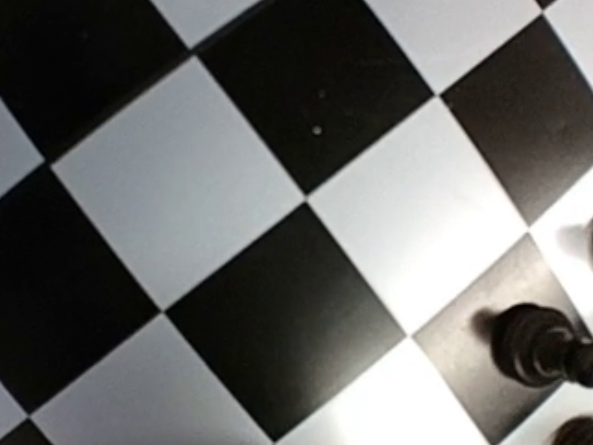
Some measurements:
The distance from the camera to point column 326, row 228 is 10.9 cm.
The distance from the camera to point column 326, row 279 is 10.9 cm.
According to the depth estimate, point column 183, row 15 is 10.4 cm from the camera.
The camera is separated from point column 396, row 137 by 11.1 cm.
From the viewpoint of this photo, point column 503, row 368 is 11.5 cm away.
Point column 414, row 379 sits 11.2 cm from the camera.
